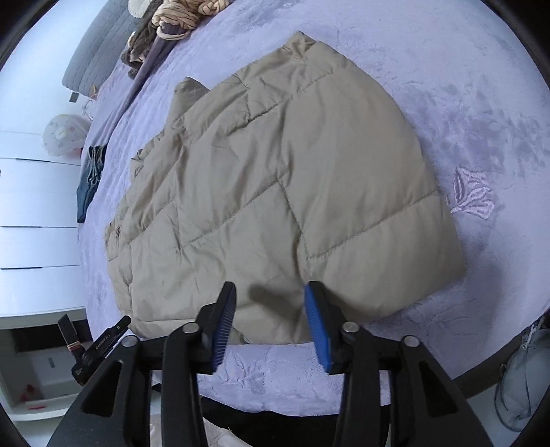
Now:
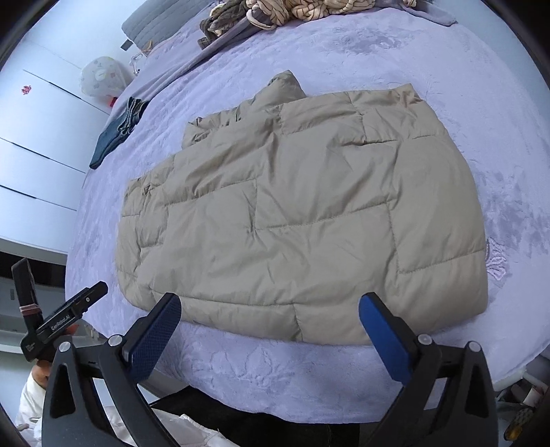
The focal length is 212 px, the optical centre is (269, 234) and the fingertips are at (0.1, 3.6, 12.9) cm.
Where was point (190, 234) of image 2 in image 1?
[144, 265]
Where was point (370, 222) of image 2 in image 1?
[265, 210]
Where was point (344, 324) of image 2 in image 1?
[268, 324]
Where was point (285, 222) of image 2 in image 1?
[201, 233]
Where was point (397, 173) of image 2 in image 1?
[285, 140]
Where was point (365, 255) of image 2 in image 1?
[266, 250]
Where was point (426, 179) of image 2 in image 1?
[321, 132]
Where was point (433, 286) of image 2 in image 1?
[358, 266]
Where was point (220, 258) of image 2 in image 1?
[166, 281]
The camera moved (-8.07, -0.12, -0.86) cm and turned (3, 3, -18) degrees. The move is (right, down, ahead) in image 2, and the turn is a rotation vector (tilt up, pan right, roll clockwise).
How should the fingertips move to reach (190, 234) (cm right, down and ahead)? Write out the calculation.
Match in image 1: (144, 265)
Lens distortion: too large to triangulate
Depth ≈ 22.5 cm
Right of the camera ≈ -8.9 cm
Down from the camera ≈ -0.1 cm
Offset = (right, down, depth) - fingertips = (-8.9, -0.1, 22.5) - (0.1, 3.6, 12.9) = (-9.0, -3.7, 9.6) cm
Between the fingers? no
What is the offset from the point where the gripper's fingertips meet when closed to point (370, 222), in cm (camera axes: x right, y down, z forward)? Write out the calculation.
Match in image 1: (265, 210)
Lens distortion: too large to triangulate
Depth ≈ 14.3 cm
Right of the camera ≈ 7.5 cm
Down from the camera ≈ -0.9 cm
Offset = (right, down, depth) - fingertips = (7.5, -0.9, 14.3) - (0.1, 3.6, 12.9) = (7.4, -4.5, 1.4) cm
Between the fingers? no
